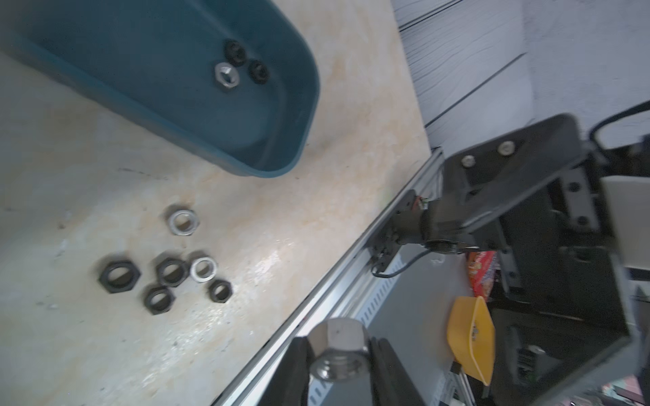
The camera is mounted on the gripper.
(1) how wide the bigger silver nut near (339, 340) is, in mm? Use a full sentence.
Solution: To grasp the bigger silver nut near (339, 340), the gripper must open about 20 mm.
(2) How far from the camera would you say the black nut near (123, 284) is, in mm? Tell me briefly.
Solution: The black nut near (123, 284) sits 190 mm from the camera.
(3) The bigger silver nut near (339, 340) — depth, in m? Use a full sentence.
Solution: The range from the camera to the bigger silver nut near (339, 340) is 0.081 m.
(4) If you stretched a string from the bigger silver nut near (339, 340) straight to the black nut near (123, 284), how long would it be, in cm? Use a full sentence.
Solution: The Euclidean distance from the bigger silver nut near (339, 340) to the black nut near (123, 284) measures 20.9 cm.
